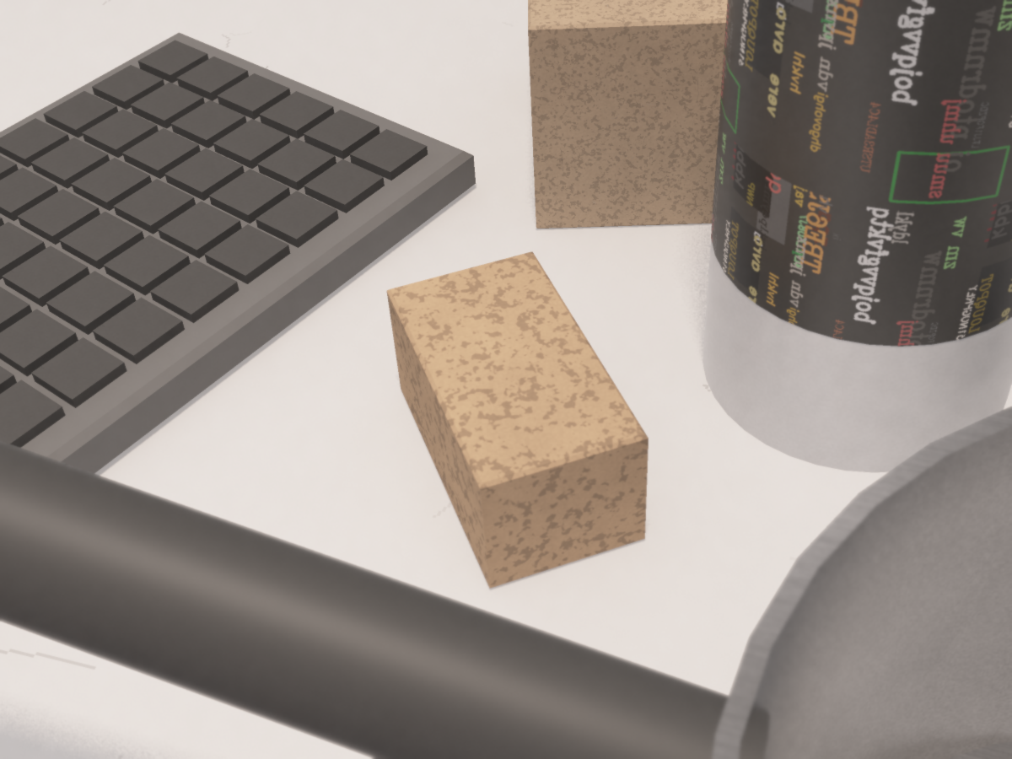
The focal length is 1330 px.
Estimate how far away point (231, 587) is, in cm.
16.4
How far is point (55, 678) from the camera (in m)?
0.282
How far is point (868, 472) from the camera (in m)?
0.313
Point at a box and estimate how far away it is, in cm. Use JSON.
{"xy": [519, 418], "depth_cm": 28.3}
